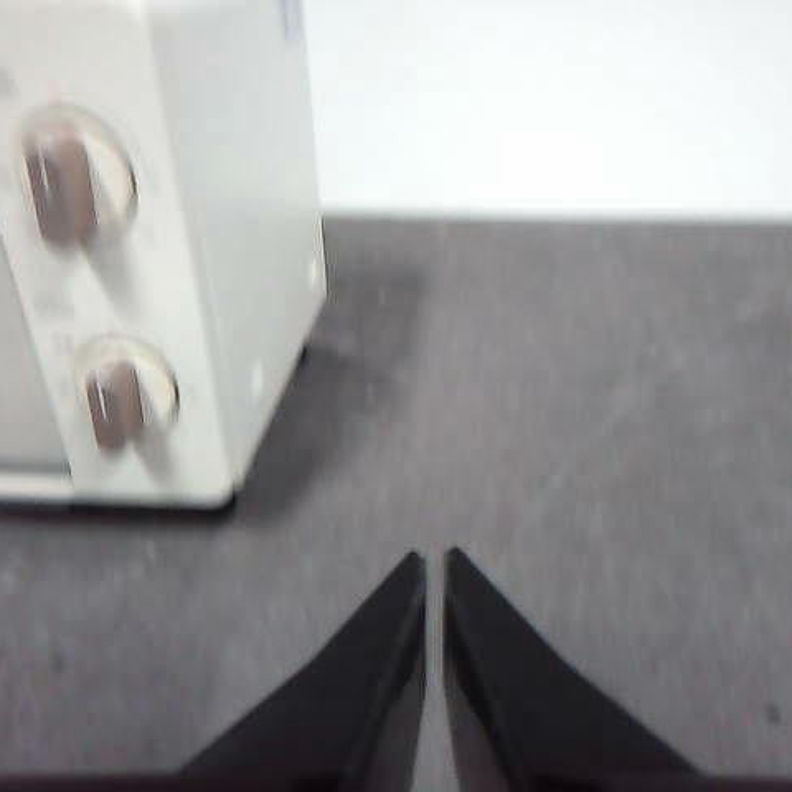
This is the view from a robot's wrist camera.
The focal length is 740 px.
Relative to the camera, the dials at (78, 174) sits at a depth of 223 mm.
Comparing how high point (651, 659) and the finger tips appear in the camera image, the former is lower.
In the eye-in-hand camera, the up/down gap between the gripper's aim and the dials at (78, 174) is 53 mm up.
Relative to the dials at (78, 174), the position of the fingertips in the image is lower.
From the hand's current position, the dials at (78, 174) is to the left.
